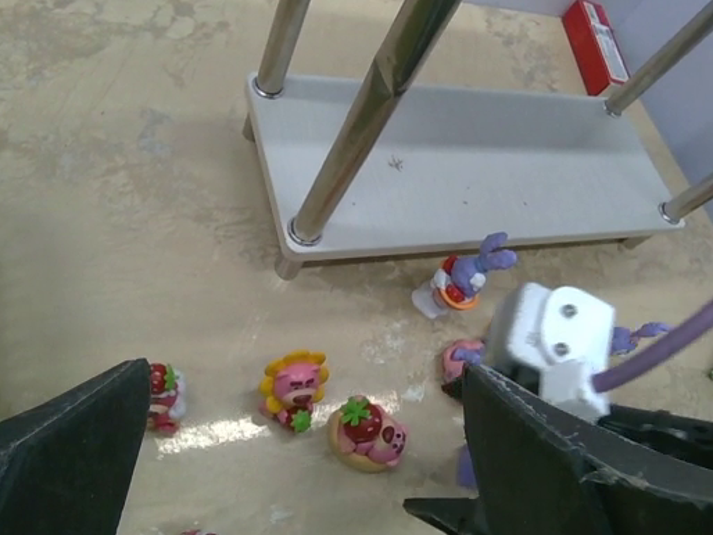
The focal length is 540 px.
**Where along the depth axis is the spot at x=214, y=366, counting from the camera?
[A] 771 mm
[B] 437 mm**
B

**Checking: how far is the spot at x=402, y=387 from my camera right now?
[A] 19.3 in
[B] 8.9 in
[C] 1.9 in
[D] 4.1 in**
A

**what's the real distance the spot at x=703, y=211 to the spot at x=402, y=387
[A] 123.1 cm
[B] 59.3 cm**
B

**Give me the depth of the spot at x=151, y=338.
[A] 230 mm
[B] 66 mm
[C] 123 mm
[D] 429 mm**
D

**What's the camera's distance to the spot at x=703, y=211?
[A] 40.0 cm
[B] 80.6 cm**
B

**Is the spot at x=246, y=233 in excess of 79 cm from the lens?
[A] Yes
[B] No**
B

